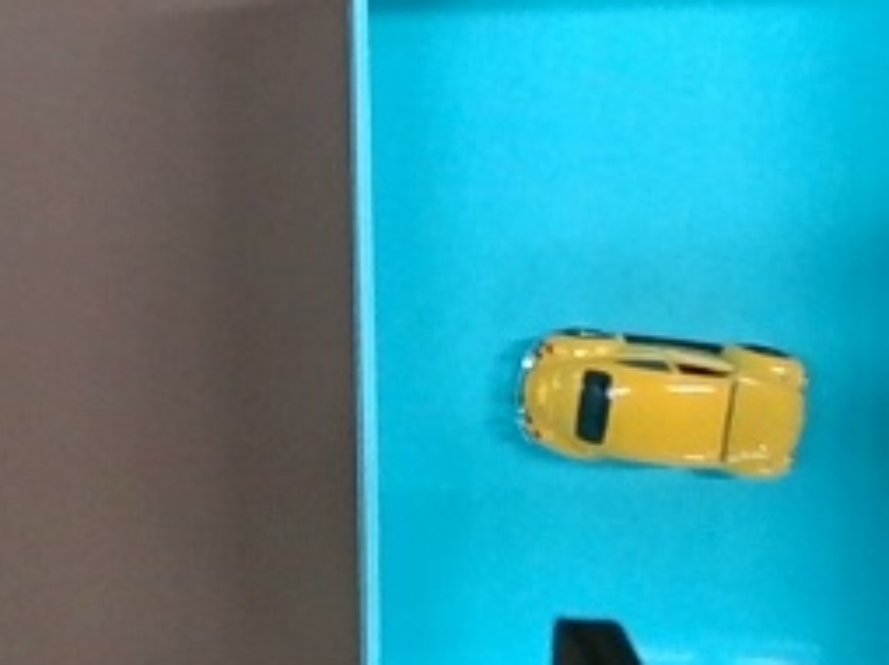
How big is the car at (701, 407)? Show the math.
Actual size ≈ 10.3 cm
Opposite edges: (519, 389), (801, 418)
Apparent size = √((801 - 519)² + (418 - 389)²) = 283 px
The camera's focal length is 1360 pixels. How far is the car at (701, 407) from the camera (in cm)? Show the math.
Depth = focal length × actual size / apparent size = 1360 × 10.3 / 283 = 49.5 cm
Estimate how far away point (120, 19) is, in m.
0.506
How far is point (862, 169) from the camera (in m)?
0.522
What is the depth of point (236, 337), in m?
0.515
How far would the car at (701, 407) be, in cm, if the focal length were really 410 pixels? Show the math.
Depth = focal length × actual size / apparent size = 410 × 10.3 / 283 = 14.9 cm
